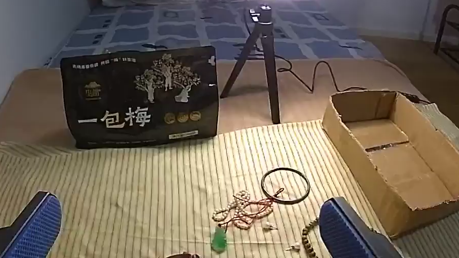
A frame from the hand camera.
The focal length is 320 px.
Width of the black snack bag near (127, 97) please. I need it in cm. About 14.5 cm
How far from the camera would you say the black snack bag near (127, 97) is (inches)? About 18.2 in
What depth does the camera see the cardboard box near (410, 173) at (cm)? About 39.4 cm
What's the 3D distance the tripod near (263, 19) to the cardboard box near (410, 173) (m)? About 0.351 m
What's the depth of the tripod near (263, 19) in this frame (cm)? About 49.5 cm
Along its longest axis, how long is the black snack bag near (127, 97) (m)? About 0.231 m
